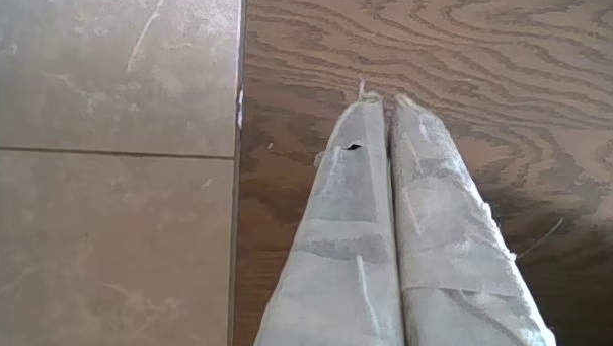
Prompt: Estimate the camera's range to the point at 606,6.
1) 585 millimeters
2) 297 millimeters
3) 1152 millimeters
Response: 1

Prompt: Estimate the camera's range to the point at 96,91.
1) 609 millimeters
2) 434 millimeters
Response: 1

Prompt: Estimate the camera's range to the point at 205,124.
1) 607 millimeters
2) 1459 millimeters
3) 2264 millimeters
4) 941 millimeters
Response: 1

